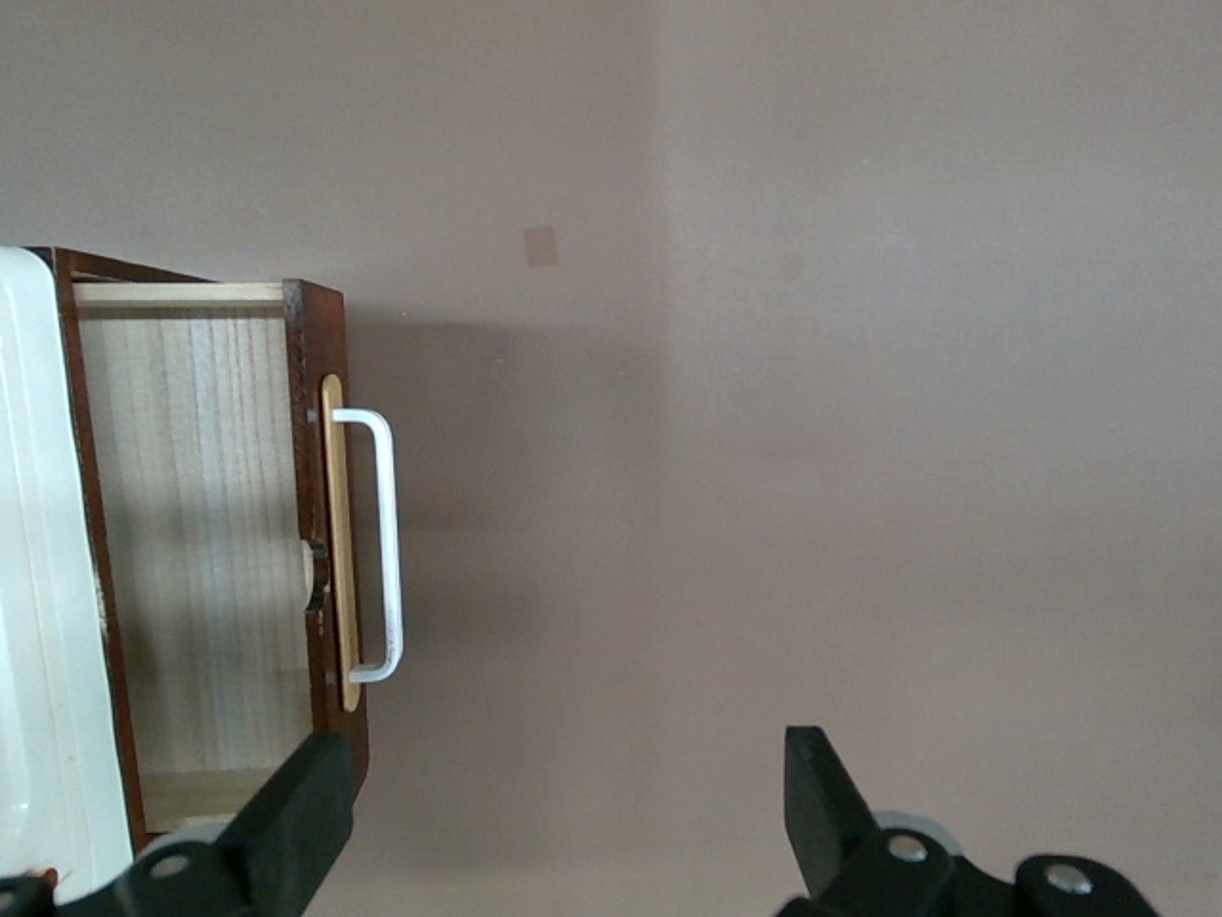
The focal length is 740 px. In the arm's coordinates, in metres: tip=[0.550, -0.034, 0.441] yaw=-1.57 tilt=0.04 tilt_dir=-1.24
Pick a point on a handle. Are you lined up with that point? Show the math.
Handle: pixel (390, 547)
Going straight down, the gripper lands at: (575, 453)
Gap right in the picture ≈ -0.112 m
Gap up in the picture ≈ -0.036 m
Picture right, in the arm's axes = (cos(yaw), sin(yaw)) = (cos(-1.57), sin(-1.57)) = (0.001, -1.000)
Picture up, in the arm's axes = (-sin(yaw), cos(yaw)) = (1.000, 0.001)
Move = gap right * picture right + gap up * picture up = -0.112 * (0.001, -1.000) + (-0.036) * (1.000, 0.001) = (-0.036, 0.112) m
New position = tip + move = (0.550, -0.034) + (-0.036, 0.112) = (0.514, 0.078) m
Distance to move = sqrt((-0.036)^2 + 0.112^2) = 0.118 m
Lined up (within 0.02 m)? 0.118 >= 0.02, so no
